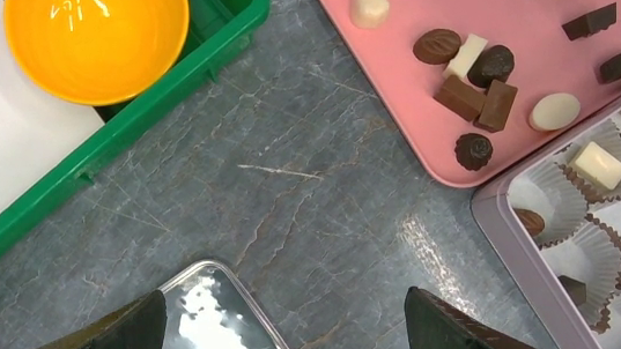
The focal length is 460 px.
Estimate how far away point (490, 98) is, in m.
0.347
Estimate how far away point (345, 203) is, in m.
0.362
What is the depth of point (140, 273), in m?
0.358
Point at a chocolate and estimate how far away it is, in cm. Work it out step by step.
Location: (495, 65)
Endpoints: (478, 57), (506, 78)
Span in the image = √((506 − 478)² + (78 − 57)²) = 35 px
Physical span ≈ 2.7 cm
Depth = focal length × physical span / span in the image = 460 × 2.7 / 35 = 35.5 cm
